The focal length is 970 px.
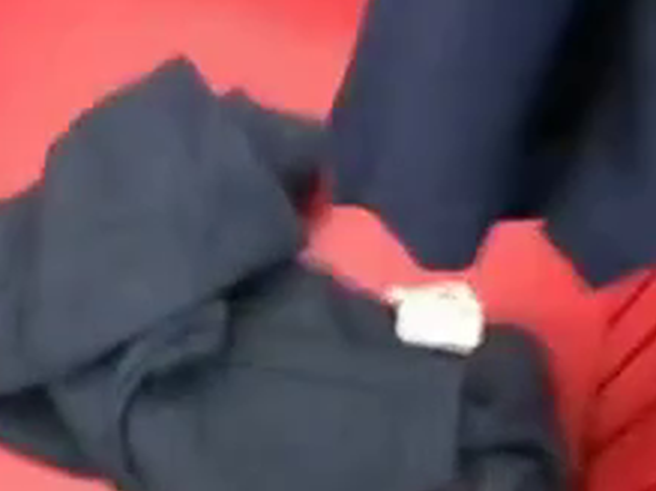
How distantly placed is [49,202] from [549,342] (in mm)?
207

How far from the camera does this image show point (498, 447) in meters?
0.361

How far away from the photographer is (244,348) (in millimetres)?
390

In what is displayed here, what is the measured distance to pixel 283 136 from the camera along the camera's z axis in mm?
422

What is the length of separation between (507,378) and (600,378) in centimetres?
3.9

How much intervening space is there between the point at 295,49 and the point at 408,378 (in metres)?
0.176

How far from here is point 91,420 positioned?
37.2 cm

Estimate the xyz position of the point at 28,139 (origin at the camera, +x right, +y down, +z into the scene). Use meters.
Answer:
(-0.126, -0.044, 0.450)

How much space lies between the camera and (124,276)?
0.380 metres

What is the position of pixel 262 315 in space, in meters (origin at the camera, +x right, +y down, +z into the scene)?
(-0.025, 0.029, 0.399)

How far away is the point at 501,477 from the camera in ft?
1.164

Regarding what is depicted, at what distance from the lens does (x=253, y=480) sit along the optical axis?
0.363 m

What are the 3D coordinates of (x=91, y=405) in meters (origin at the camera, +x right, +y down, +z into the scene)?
(-0.086, 0.060, 0.373)

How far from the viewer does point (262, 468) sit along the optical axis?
36.5cm

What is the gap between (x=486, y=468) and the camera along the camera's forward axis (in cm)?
35.8
